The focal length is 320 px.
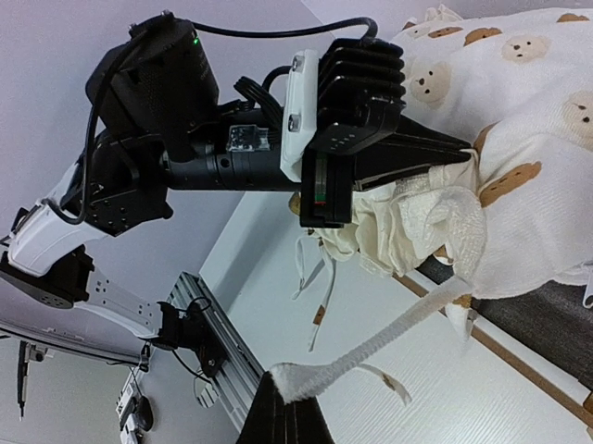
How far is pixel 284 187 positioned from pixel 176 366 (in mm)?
681

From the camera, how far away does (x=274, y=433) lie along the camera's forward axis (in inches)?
2.47

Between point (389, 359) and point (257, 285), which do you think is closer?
point (389, 359)

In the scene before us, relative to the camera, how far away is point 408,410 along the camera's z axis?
0.34m

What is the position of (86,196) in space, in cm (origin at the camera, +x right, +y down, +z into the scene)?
(-14.5, -1.9, 19.6)

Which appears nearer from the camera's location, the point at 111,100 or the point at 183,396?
the point at 111,100

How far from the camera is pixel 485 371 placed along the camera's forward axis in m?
0.29

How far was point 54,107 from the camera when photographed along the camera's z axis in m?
0.47

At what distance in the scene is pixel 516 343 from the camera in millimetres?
279

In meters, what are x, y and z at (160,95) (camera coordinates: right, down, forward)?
(-0.069, -0.068, 0.152)

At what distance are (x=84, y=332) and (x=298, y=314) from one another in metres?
0.60

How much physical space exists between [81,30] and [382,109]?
0.65 meters

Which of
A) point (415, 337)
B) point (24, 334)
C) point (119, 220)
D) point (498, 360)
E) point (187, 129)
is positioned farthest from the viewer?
point (24, 334)

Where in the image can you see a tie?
(371, 347)

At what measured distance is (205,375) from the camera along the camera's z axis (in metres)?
0.60

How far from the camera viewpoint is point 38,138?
476mm

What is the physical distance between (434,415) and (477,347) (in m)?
0.10

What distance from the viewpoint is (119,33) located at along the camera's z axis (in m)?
0.49
